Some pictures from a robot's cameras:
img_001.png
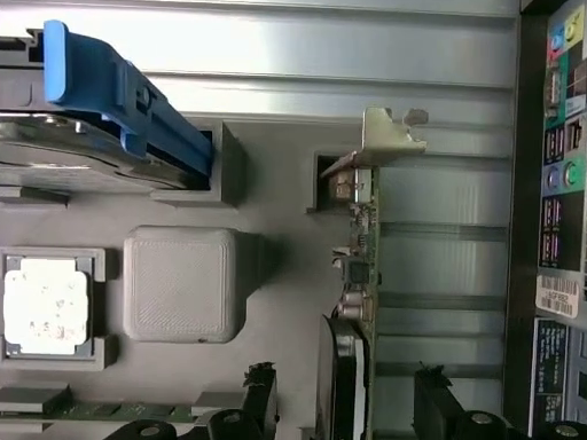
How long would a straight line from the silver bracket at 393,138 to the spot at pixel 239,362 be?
16.9 centimeters
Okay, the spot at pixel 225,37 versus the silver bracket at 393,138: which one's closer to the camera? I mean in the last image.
the silver bracket at 393,138
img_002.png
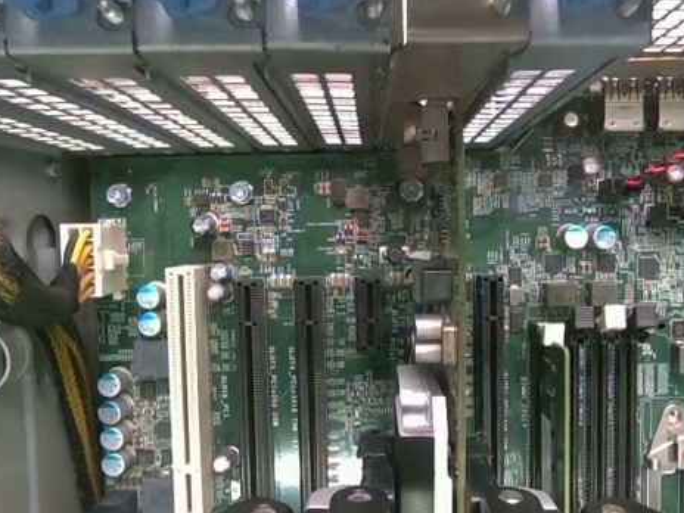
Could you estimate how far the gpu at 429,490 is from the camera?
12.3 centimeters
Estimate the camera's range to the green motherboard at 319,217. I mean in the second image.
20.3 centimeters
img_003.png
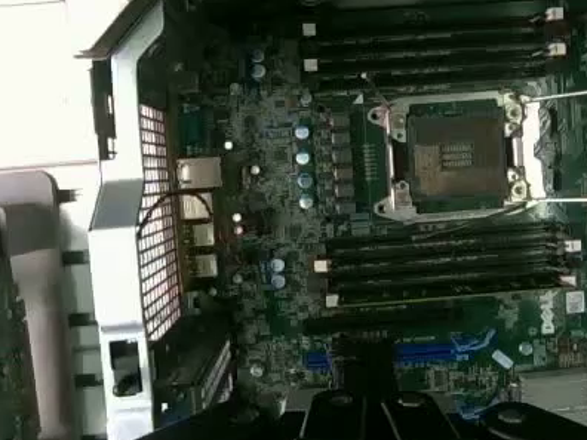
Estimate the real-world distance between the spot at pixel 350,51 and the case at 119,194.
18.2 centimeters
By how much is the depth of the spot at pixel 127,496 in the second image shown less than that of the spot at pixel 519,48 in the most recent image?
13.1 centimeters
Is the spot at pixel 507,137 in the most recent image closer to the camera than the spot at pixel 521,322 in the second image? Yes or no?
no
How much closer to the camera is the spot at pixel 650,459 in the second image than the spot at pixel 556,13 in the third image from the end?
3.1 centimeters
